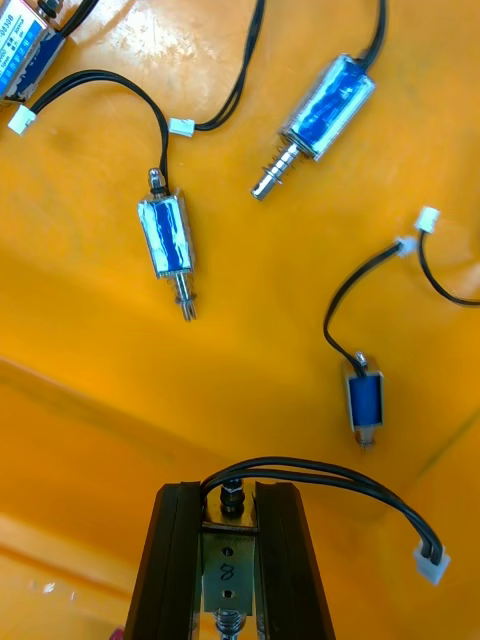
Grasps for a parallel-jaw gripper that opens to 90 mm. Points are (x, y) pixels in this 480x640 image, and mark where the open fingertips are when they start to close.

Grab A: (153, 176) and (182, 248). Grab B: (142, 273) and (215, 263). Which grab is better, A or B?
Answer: B

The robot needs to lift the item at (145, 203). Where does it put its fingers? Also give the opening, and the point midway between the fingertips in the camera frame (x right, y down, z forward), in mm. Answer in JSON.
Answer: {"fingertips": [[127, 256], [221, 242]], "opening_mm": 39, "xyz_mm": [-22, -24, 157]}

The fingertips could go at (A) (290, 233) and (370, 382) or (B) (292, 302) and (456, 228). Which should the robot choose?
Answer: B

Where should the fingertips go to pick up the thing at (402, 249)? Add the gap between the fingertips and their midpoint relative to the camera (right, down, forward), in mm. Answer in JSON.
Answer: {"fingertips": [[350, 219], [375, 288]], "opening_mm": 31, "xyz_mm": [52, -22, 155]}

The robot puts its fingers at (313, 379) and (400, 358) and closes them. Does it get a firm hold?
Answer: Yes

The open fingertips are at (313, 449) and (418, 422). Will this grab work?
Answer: Yes

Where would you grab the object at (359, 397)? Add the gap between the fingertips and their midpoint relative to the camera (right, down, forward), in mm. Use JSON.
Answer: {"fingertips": [[318, 401], [401, 381]], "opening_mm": 39, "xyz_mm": [60, 38, 182]}

